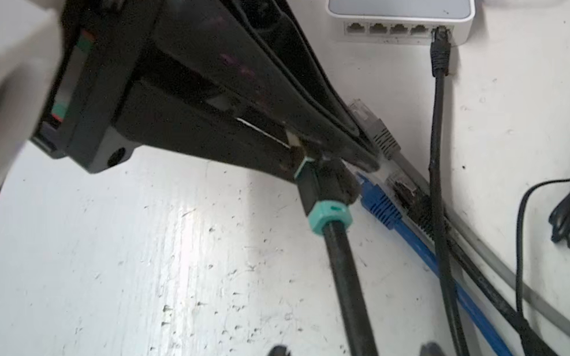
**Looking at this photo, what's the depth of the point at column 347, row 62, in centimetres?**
Roughly 26.7 cm from the viewpoint.

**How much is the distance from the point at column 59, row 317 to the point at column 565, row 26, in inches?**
Looks like 14.2 in.

